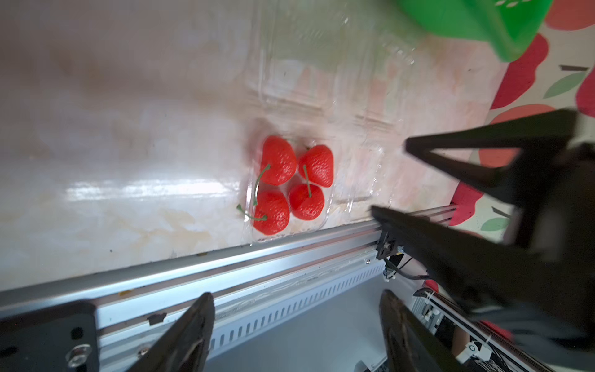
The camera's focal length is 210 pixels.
The difference in camera distance, the spot at (473,58) minus the spot at (73,306), is 0.23 m.
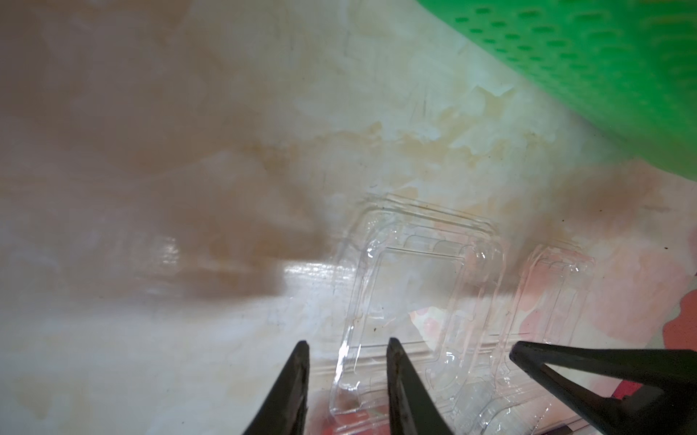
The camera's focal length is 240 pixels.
The difference in camera distance, the spot at (185,407) minus the spot at (224,141), is 0.03 m.
